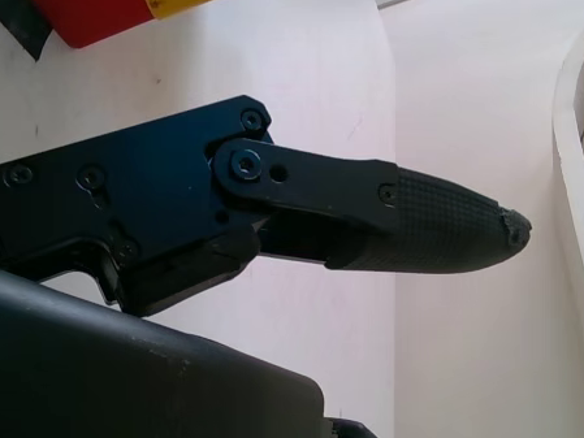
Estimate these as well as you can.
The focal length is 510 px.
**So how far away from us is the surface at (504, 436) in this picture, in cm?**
61 centimeters

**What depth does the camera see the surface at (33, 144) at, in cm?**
20 centimeters

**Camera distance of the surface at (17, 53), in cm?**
20 centimeters

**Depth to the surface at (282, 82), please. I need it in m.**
0.44 meters

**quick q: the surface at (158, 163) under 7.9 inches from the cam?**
yes

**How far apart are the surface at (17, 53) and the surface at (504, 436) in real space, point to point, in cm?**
64 centimeters

